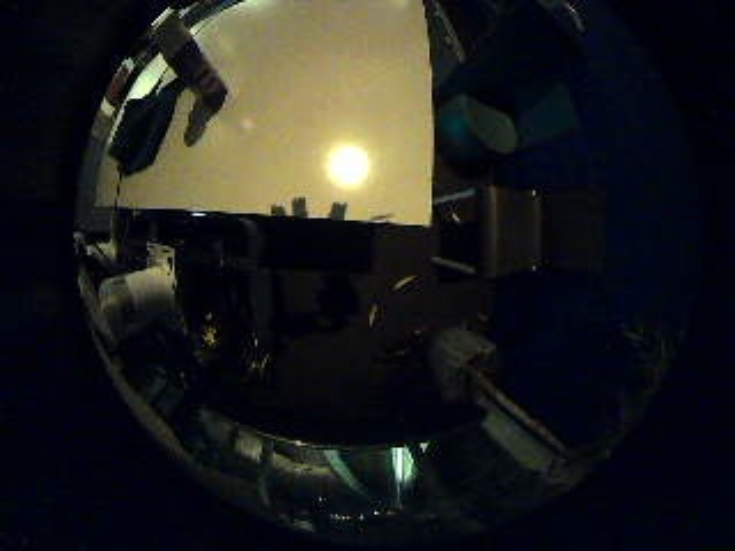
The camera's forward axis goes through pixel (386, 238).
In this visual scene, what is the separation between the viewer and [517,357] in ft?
3.30

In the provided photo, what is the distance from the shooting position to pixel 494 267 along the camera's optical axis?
27.99 inches

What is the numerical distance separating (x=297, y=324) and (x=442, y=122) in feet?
5.20

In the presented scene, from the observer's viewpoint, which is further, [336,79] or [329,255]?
[329,255]

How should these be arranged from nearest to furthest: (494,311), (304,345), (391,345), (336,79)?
(336,79) → (304,345) → (391,345) → (494,311)

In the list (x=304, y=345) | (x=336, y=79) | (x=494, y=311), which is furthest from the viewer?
(x=494, y=311)

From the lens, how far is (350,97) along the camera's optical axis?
227mm

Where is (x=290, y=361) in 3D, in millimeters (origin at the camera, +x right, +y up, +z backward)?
(-658, -869, -857)

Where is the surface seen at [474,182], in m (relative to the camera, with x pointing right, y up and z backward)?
(0.650, 0.369, -1.233)

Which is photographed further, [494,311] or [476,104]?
[494,311]

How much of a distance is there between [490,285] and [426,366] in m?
0.84

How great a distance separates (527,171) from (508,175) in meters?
0.17

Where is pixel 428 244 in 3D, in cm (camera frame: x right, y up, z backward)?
(25.5, -9.5, -113.6)

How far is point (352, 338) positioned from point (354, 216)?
1065 millimetres

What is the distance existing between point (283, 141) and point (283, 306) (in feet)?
3.29

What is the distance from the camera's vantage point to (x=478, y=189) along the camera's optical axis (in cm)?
75.5

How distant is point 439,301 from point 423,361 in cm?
49.6

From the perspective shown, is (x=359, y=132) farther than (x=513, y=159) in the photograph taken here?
No

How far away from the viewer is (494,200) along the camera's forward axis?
0.71m

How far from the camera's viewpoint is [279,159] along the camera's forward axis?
20.3cm

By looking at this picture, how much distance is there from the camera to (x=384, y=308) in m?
1.06

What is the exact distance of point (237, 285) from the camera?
0.56 meters

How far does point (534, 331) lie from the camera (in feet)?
3.03
